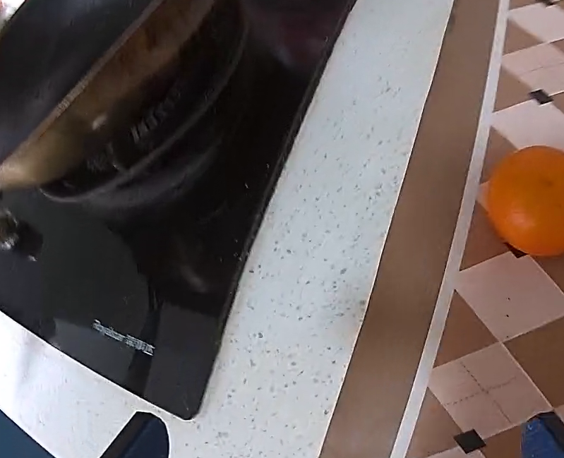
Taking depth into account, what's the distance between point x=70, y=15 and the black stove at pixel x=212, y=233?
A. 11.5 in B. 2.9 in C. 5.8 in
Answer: A
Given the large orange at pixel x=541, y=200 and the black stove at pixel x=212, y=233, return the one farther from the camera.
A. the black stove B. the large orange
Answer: A
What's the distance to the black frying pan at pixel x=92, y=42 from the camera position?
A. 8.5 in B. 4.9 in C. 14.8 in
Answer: C
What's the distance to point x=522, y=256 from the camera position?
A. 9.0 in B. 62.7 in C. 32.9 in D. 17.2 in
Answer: A
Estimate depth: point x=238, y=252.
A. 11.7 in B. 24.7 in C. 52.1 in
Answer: A
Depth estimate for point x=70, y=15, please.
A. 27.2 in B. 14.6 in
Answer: B
